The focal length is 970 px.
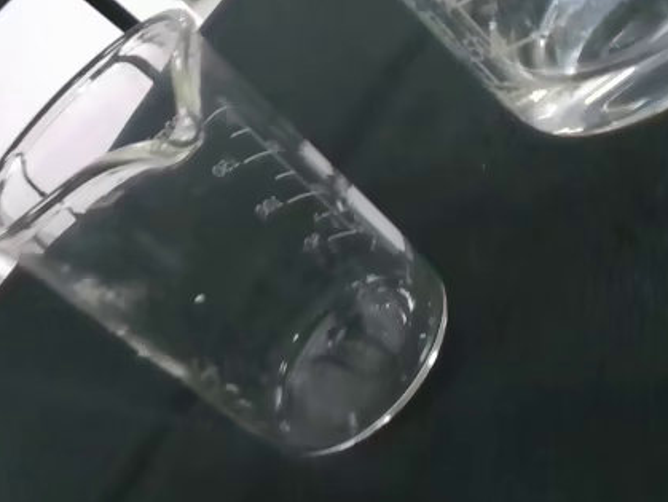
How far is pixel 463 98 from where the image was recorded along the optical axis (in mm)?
313

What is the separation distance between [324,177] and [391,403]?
0.057 m

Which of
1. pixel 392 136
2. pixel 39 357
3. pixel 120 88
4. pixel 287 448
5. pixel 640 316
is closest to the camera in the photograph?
pixel 640 316

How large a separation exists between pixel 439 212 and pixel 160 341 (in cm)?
9.9

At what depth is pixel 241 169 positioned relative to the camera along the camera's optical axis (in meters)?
0.203

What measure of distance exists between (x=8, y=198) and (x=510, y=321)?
4.59 inches

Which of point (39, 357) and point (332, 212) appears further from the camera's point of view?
point (39, 357)

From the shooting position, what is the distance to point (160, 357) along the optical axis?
0.220 meters

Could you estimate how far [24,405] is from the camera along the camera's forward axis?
382 millimetres

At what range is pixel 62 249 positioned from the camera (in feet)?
0.643

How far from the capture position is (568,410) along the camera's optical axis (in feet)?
0.660

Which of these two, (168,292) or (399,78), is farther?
(399,78)

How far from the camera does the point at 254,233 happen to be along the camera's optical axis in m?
0.210

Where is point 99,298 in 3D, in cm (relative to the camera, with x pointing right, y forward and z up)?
(-4.8, 20.6, -1.0)

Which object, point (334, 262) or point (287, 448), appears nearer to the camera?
point (334, 262)

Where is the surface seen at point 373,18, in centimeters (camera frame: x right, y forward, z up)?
(1.7, 40.8, 9.9)

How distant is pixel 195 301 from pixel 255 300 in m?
0.013

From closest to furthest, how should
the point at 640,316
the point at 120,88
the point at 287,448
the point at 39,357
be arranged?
the point at 640,316 < the point at 120,88 < the point at 287,448 < the point at 39,357

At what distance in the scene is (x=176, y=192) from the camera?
0.196 m

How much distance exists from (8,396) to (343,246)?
224 millimetres

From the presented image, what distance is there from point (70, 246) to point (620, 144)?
13.6 cm

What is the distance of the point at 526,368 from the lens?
21.7 centimetres

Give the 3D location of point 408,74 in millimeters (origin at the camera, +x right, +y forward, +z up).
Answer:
(27, 352, 65)
